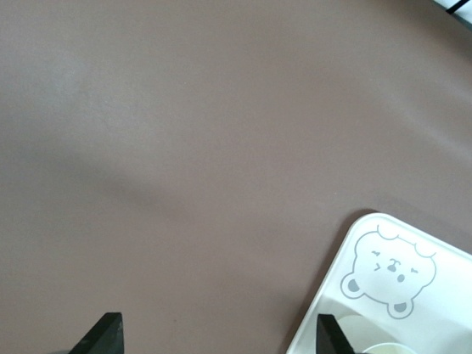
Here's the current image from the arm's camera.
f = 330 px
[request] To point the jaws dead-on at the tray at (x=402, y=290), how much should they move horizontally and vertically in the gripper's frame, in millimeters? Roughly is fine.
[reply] 198 to the right / 53 down
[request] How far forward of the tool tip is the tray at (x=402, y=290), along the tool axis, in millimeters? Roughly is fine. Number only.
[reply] 210
